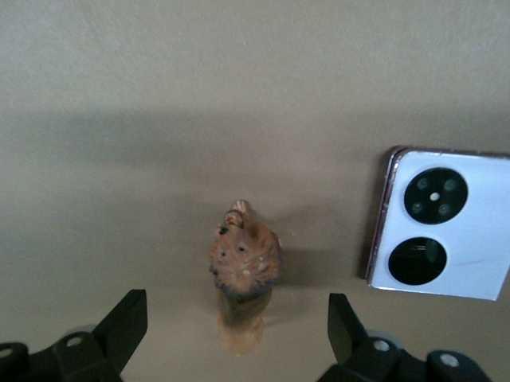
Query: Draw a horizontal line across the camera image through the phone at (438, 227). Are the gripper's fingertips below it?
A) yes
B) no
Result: A) yes
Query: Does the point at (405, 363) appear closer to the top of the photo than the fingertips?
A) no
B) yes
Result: A) no
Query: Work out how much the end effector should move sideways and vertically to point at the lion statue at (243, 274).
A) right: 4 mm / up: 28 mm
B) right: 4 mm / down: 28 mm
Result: A) right: 4 mm / up: 28 mm
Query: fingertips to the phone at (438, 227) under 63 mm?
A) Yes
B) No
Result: B) No
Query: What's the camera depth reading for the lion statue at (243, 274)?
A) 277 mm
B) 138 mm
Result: B) 138 mm
